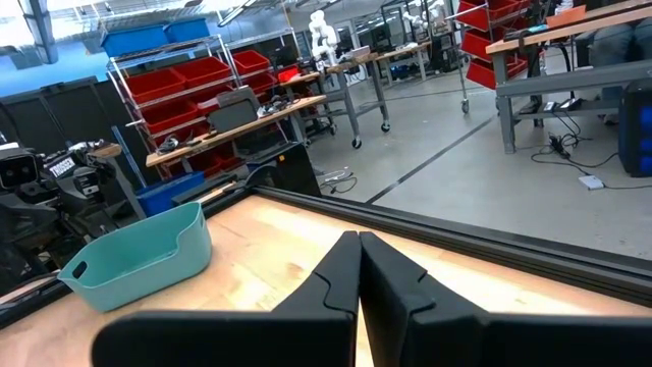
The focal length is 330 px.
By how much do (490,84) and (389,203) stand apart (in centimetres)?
229.6

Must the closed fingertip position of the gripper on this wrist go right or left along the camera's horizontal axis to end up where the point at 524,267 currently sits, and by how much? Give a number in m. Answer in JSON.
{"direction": "right", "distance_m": 0.180}

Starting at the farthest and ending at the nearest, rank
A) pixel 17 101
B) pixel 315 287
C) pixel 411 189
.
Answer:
pixel 17 101
pixel 411 189
pixel 315 287

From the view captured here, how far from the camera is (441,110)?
4.609m

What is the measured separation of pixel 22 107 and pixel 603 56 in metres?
5.219

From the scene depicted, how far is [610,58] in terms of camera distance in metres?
2.159

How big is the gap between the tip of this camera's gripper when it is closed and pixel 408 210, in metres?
2.327

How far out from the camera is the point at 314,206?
1.967 feet

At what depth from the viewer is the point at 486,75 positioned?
381.5 centimetres

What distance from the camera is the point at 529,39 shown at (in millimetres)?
2208

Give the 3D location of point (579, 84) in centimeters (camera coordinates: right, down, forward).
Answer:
(164.7, -67.1, 214.6)

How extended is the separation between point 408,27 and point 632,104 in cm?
444.1

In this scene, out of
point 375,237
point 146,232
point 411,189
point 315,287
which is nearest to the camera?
point 315,287

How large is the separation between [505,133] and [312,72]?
2508mm

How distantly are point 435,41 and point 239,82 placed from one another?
148.56 inches

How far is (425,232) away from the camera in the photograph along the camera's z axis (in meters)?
0.408

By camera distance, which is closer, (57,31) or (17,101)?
(17,101)

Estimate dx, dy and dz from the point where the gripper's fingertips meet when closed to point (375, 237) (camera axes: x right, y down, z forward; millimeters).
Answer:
(4, -3, -10)

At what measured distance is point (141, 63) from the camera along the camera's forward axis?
352.0 centimetres

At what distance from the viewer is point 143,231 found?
59.0 centimetres

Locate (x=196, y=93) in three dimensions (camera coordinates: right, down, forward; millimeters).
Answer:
(-1430, -1002, 3545)

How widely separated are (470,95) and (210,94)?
3.640 m

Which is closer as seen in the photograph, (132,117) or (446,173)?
(446,173)

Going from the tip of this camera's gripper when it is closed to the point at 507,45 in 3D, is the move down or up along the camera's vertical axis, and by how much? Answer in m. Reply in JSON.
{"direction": "up", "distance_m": 1.037}

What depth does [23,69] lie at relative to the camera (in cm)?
406.2

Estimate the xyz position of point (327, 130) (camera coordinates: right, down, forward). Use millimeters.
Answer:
(-18, -902, 5408)
